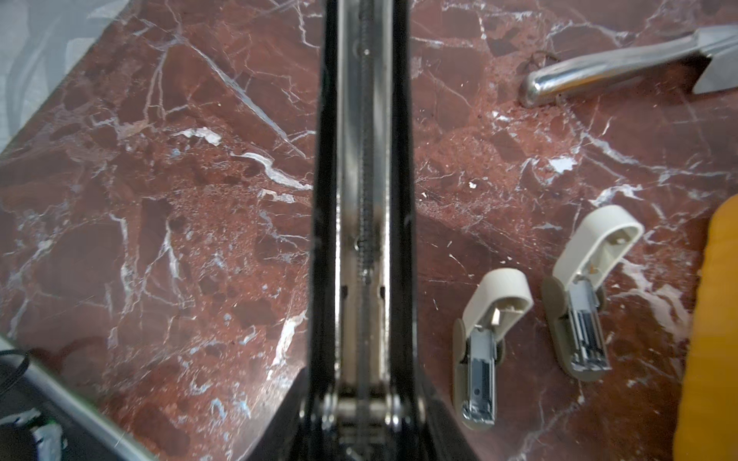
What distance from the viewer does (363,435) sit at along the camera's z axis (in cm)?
6.2

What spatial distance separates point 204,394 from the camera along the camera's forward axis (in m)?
0.203

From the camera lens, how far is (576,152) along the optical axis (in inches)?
8.87

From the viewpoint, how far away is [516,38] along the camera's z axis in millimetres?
264

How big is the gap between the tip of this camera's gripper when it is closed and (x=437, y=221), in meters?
0.155

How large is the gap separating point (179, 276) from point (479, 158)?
11.21 inches

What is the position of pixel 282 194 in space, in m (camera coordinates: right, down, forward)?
(-0.072, -0.033, 0.243)

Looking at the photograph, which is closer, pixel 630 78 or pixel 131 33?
pixel 630 78

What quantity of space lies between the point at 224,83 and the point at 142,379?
0.277 m

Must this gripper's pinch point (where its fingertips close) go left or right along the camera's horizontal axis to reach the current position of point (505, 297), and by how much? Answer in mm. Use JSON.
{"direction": "right", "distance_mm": 76}

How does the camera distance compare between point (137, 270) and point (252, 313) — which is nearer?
point (252, 313)

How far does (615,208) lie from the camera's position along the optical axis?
0.145 metres

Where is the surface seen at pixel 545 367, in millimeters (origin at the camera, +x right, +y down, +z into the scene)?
(133, 91, 185)

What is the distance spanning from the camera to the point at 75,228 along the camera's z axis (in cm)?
25.6

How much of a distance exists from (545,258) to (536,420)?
108 millimetres

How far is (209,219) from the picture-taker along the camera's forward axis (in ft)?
0.798

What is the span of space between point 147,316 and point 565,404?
33.1 cm

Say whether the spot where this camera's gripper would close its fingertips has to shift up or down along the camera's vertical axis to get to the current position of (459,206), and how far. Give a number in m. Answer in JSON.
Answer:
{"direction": "up", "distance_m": 0.071}

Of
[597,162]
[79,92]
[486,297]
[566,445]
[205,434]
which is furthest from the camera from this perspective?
[79,92]

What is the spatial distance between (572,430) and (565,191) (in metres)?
0.165

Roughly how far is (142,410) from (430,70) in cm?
37.9

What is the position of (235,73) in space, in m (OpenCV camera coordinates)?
(-0.138, -0.166, 0.289)

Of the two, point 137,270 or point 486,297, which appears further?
point 137,270

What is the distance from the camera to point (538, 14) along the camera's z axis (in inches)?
10.58

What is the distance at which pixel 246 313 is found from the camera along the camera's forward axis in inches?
8.52

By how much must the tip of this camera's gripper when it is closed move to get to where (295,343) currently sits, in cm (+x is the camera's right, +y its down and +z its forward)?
(-5.0, 3.2, 11.2)

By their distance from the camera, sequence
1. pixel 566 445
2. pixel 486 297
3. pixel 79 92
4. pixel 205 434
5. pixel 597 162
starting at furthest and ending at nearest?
pixel 79 92, pixel 597 162, pixel 205 434, pixel 566 445, pixel 486 297
